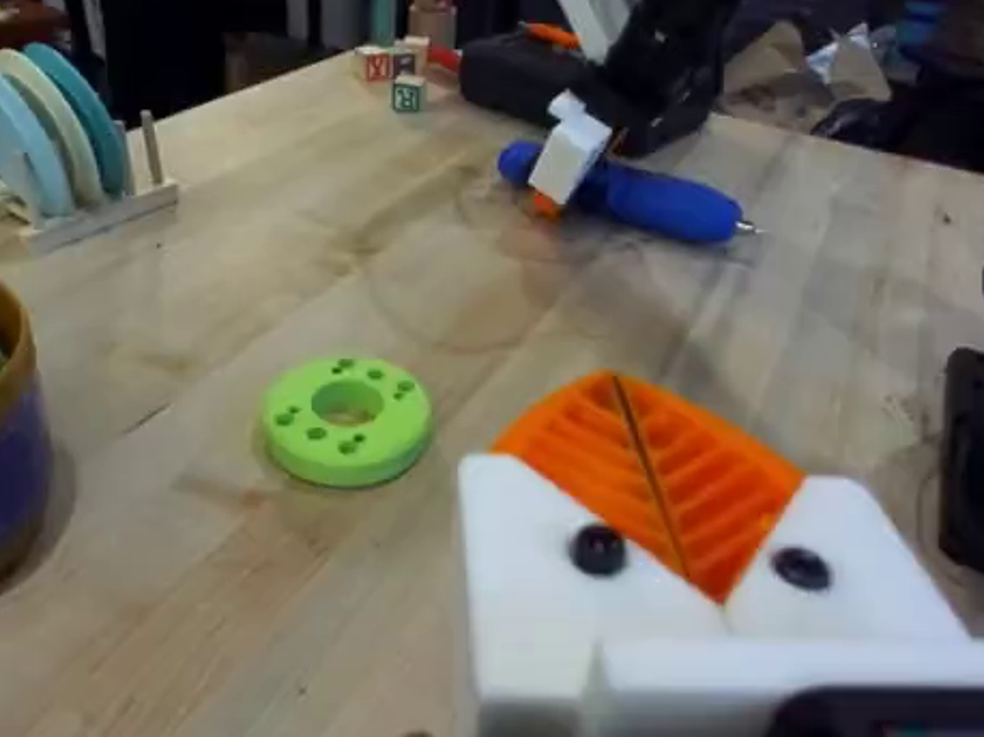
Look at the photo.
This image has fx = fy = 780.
The real-world width of the lime-green disc is close to 8.5 cm.
In this image, the depth of the lime-green disc is roughly 42.5 cm.
